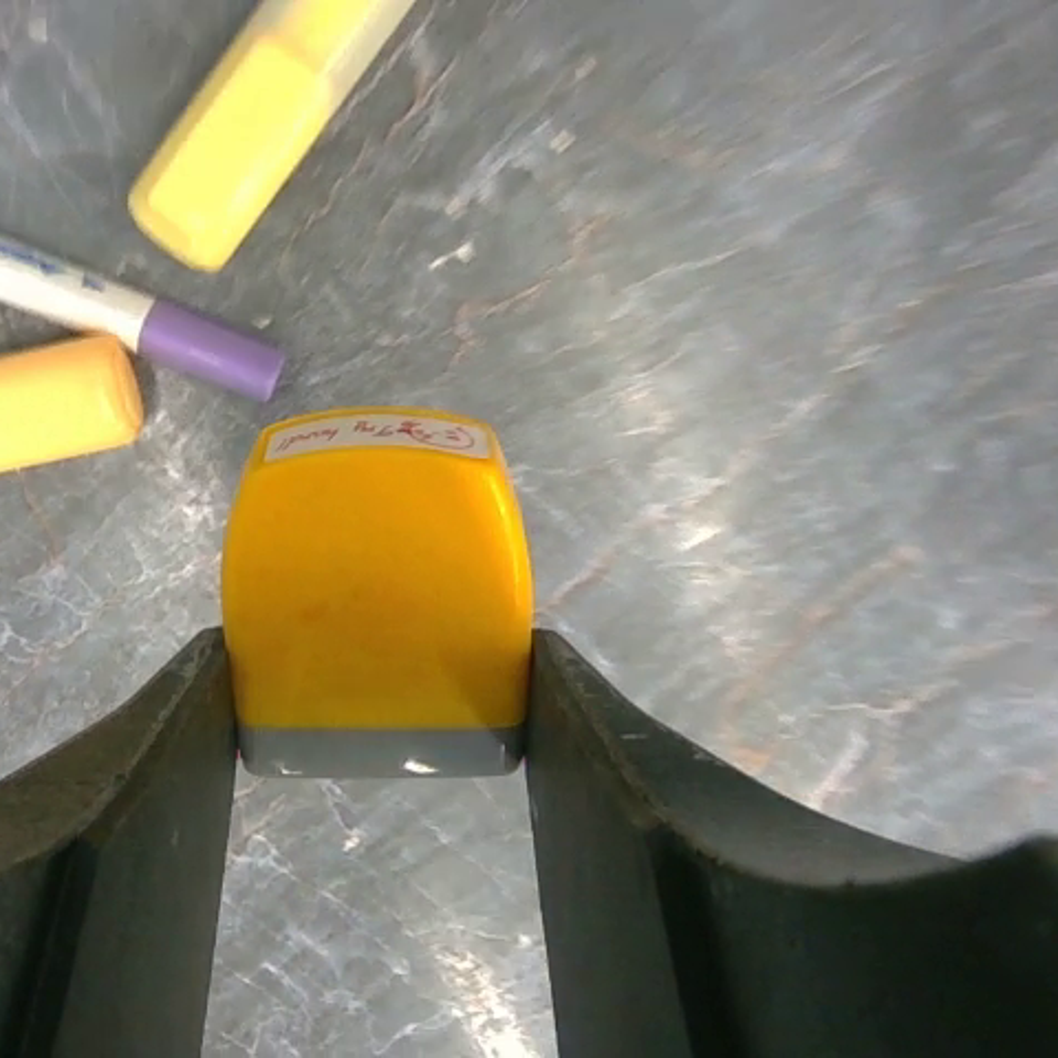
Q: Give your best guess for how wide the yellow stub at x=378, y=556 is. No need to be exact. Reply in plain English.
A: 4 cm, roughly.
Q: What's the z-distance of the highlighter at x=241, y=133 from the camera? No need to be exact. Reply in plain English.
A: Approximately 19 cm.
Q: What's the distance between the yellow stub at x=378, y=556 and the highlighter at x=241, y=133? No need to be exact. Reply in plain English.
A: The distance is about 11 cm.
